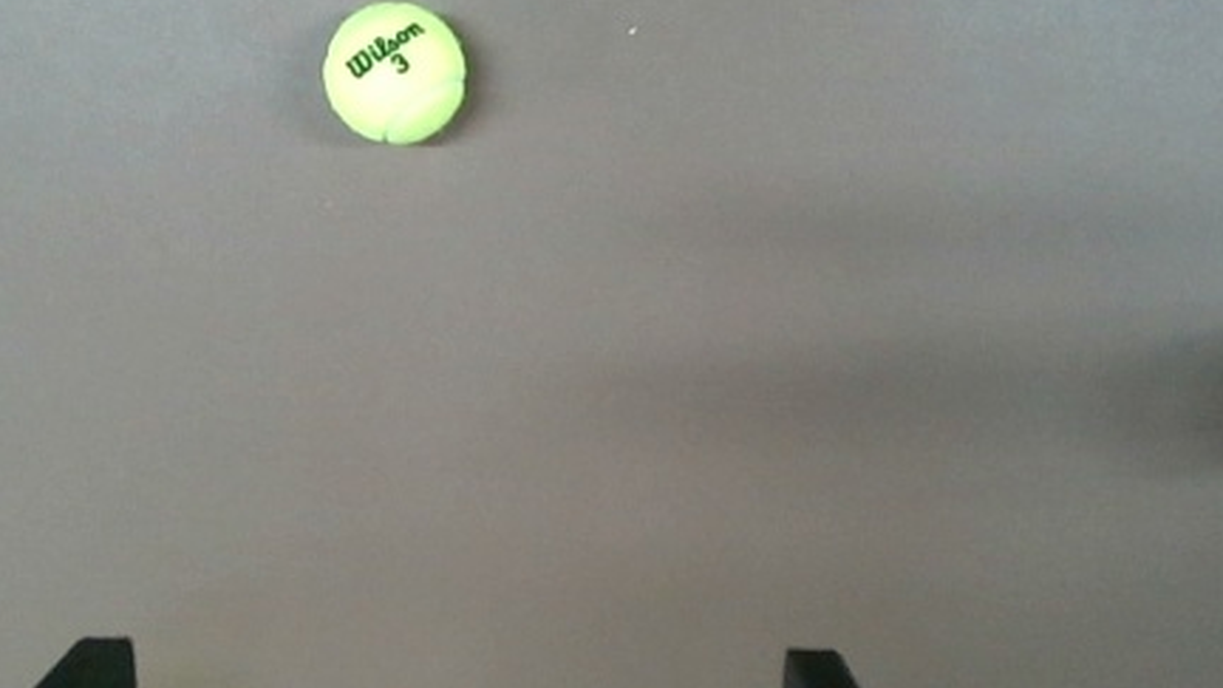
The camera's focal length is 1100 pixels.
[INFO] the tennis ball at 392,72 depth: 20.3 inches.
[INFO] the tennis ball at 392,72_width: 2.7 inches.
